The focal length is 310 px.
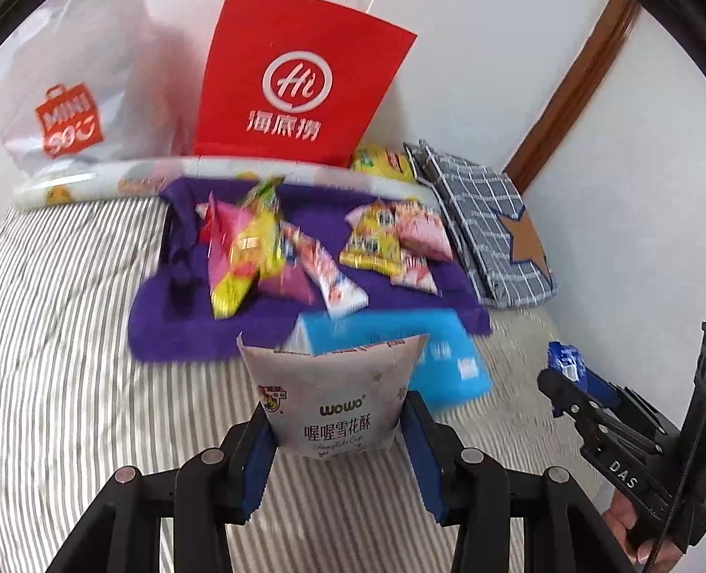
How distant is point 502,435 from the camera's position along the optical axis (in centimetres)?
27.1

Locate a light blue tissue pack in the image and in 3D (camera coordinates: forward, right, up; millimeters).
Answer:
(449,369), at (224, 76, -63)

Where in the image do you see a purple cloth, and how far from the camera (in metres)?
[173,318], 0.194 metres

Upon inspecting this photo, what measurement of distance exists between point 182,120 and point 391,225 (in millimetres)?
334

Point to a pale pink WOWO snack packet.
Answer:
[332, 396]

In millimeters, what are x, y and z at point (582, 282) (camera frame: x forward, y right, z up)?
(531, 502, 24)

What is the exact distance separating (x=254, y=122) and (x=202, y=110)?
70 millimetres

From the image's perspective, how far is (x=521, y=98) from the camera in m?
0.50

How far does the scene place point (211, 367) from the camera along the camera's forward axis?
0.697 feet

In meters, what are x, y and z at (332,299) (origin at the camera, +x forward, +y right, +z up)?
(0.283, -0.019, -0.012)

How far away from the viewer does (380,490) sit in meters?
0.19

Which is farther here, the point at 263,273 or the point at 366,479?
the point at 263,273

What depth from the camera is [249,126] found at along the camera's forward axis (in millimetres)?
338

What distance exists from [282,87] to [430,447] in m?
0.39

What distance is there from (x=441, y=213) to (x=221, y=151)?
0.34 m

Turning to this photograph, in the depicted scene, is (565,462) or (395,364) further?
(565,462)

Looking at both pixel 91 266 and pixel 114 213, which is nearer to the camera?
pixel 91 266

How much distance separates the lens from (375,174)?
45.5 cm

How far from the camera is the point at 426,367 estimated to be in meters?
0.22

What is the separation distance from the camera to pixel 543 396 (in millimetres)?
340
